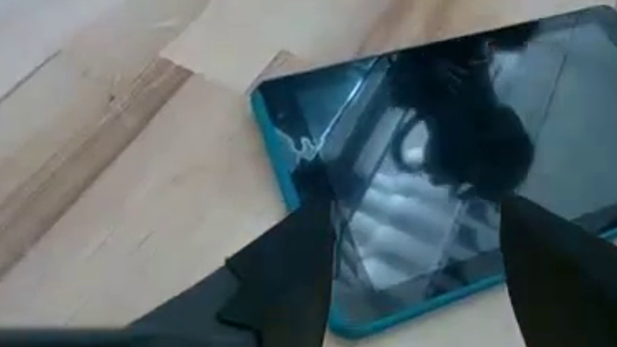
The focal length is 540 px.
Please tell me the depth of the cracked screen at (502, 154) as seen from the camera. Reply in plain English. Relative to the camera, the cracked screen at (502, 154) sits at a depth of 8.6 inches.
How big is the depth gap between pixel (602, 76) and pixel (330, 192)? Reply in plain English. Taking pixel (330, 192) as the reference, pixel (602, 76) is farther away by 1.3 inches.
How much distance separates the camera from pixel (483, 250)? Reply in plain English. The distance from the camera to pixel (483, 250) is 7.8 inches.
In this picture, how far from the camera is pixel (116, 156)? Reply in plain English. The distance from the camera to pixel (116, 156) comes out to 8.8 inches.
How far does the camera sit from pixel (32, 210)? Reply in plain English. The depth of pixel (32, 210) is 8.3 inches.
